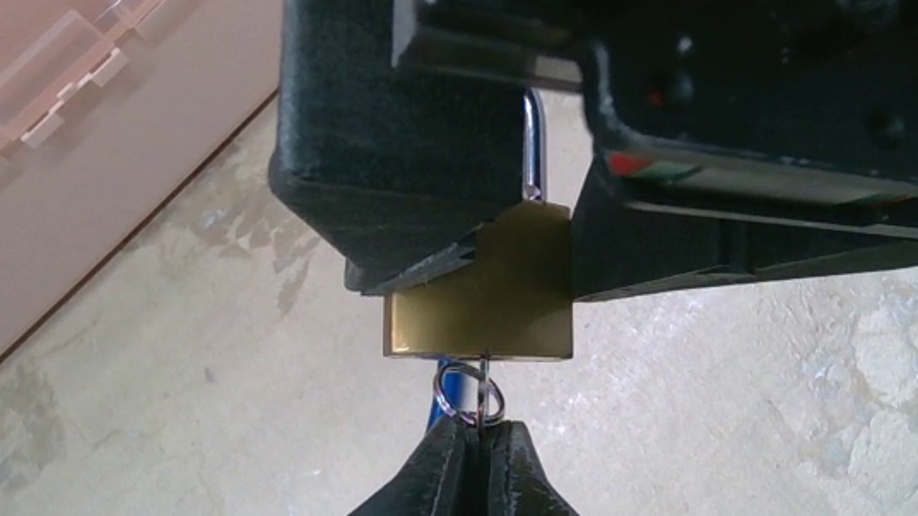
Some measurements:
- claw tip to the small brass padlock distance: 27mm
